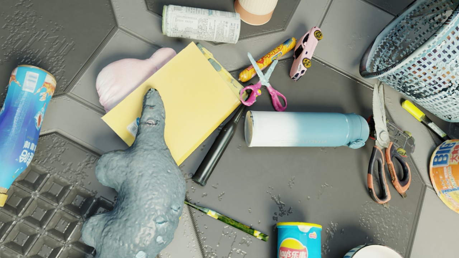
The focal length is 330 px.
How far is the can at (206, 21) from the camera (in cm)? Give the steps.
Opposite edges: (162, 19), (240, 29)
True span ≈ 15.2 cm
Apparent span = √((240 − 162)² + (29 − 19)²) = 79 px
Distance from the camera = focal length × true span ÷ apparent span = 330 × 15.2 ÷ 79 = 63.5 cm
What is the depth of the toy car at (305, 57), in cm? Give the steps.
Opposite edges: (315, 26), (293, 80)
True span ≈ 11.5 cm
Apparent span = √((315 − 293)² + (80 − 26)²) = 58 px
Distance from the camera = focal length × true span ÷ apparent span = 330 × 11.5 ÷ 58 = 65.4 cm
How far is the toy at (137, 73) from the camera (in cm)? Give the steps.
Opposite edges: (101, 105), (170, 47)
True span ≈ 15.7 cm
Apparent span = √((170 − 101)² + (105 − 47)²) = 90 px
Distance from the camera = focal length × true span ÷ apparent span = 330 × 15.7 ÷ 90 = 57.6 cm
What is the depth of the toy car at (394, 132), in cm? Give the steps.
Opposite edges: (367, 120), (415, 148)
True span ≈ 10.7 cm
Apparent span = √((415 − 367)² + (148 − 120)²) = 56 px
Distance from the camera = focal length × true span ÷ apparent span = 330 × 10.7 ÷ 56 = 63.1 cm
